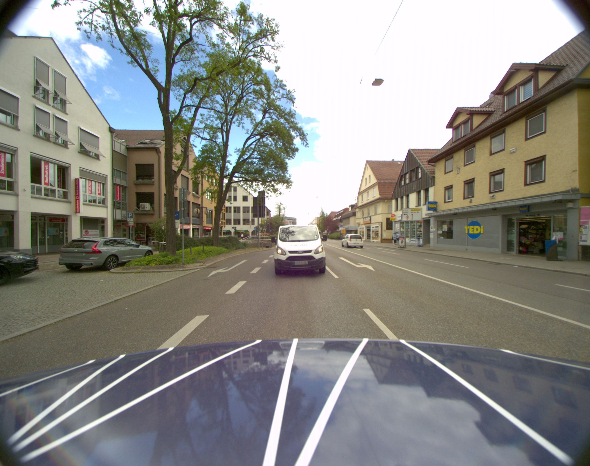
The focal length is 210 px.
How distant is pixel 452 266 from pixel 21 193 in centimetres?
2603

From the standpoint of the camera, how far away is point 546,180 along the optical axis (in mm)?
11401

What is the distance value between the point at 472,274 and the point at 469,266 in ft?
9.48

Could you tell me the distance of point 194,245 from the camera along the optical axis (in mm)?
18099

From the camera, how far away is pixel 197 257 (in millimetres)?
12556

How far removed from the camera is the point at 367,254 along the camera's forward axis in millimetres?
15328

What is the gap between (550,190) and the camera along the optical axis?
1122 centimetres

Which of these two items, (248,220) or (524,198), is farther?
(248,220)

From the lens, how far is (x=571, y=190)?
10.3 m

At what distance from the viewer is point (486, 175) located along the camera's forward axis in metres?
15.1

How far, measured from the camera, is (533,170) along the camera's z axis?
12173mm

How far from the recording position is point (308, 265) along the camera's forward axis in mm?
7246

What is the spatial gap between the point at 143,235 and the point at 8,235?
1190cm

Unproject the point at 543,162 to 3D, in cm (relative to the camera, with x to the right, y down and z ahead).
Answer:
(1383, -406, 1157)

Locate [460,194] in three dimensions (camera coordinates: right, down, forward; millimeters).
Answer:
(13853, -3408, 17469)

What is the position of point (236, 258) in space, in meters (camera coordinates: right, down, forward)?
(-4.20, 1.66, 14.64)

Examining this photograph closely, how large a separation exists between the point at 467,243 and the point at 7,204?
31915 mm

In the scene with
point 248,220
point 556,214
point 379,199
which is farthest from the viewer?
point 248,220

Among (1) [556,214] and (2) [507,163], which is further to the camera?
(2) [507,163]

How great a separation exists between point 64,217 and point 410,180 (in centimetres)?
3514

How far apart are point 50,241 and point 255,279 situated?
71.3 ft

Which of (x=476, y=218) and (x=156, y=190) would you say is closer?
(x=476, y=218)

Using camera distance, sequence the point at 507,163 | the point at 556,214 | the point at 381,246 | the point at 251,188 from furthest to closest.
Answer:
the point at 381,246
the point at 251,188
the point at 507,163
the point at 556,214
